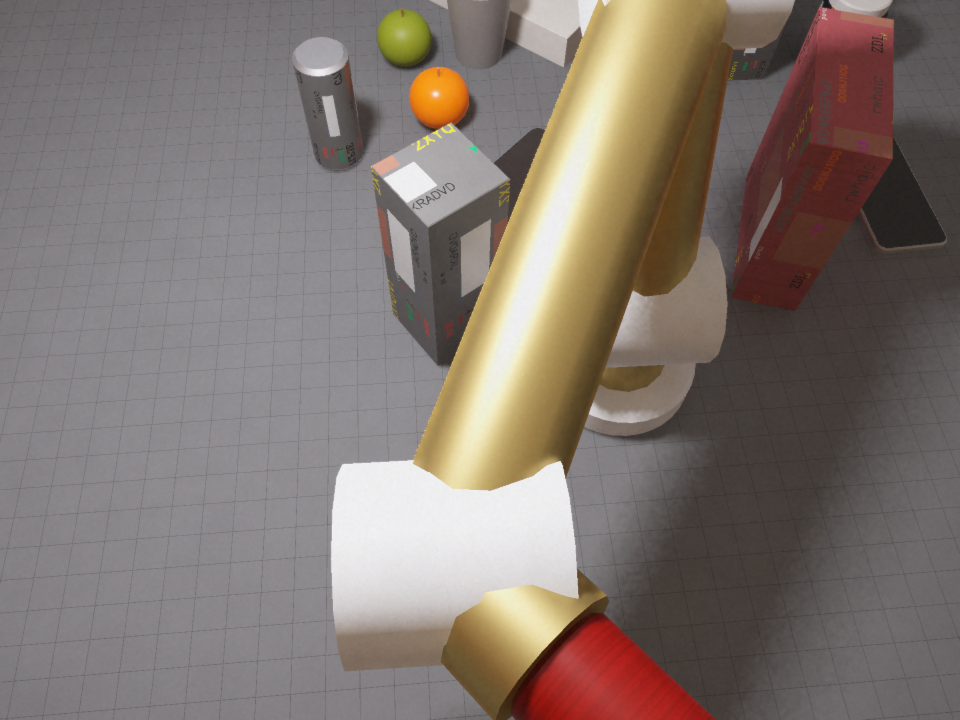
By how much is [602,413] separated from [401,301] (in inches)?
8.10

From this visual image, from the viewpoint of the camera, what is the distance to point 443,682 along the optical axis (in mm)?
614

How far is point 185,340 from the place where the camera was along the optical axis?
761 mm

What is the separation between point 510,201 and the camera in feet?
2.750

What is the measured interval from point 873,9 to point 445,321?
583 mm

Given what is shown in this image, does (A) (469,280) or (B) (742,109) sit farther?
(B) (742,109)

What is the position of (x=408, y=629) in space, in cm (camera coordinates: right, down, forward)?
(-3.3, 12.3, 36.7)

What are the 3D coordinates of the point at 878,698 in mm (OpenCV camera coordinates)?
(302, 257, 612)

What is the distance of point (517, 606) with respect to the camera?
35.9 centimetres

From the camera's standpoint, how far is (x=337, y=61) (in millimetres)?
757

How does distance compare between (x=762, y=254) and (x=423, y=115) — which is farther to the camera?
(x=423, y=115)

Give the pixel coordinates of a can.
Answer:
[329, 102]

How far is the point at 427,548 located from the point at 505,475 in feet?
0.168

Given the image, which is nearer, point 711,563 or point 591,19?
point 591,19

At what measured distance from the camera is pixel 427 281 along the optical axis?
640 mm

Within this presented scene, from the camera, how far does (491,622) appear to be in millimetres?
359

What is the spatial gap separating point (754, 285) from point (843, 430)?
155mm

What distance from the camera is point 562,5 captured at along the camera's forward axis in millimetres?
943
